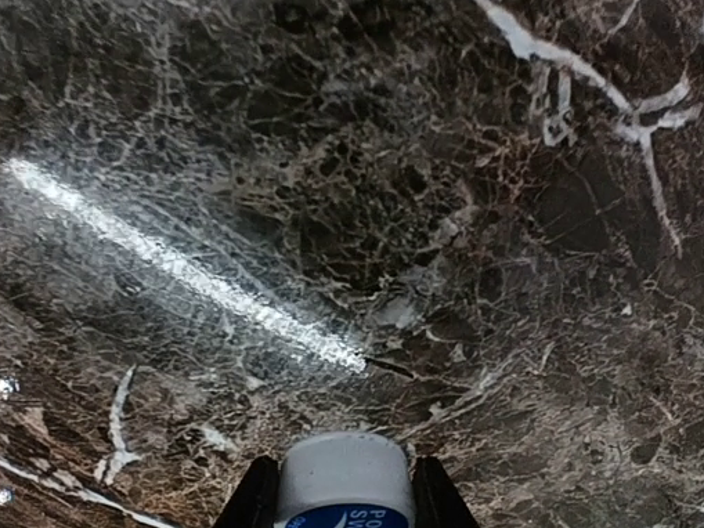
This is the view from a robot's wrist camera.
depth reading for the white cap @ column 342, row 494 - 3.3 inches.
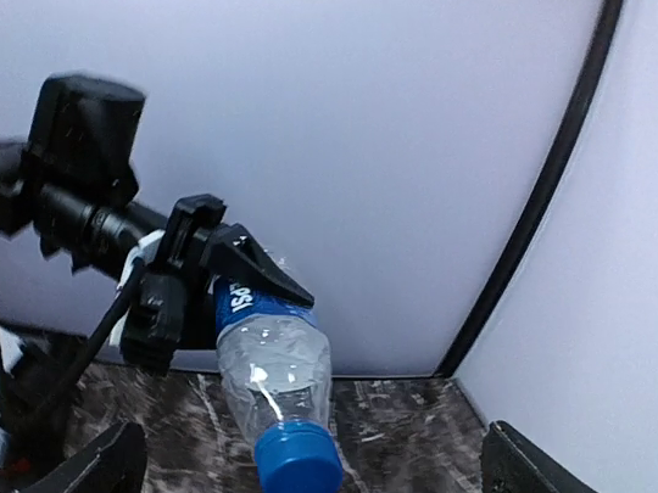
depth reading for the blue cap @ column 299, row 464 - 5.1 inches.
